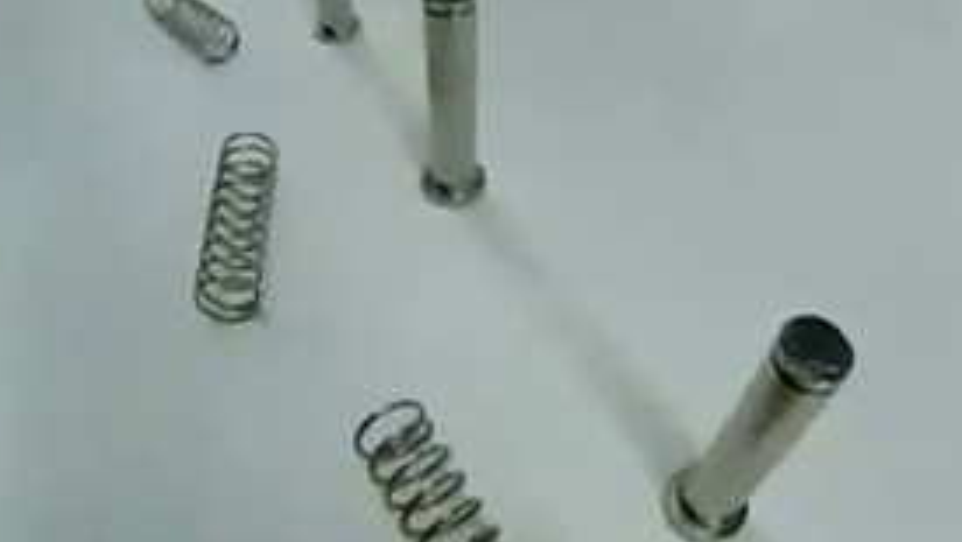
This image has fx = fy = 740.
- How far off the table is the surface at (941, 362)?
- approximately 0.000 m
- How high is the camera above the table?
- approximately 0.136 m
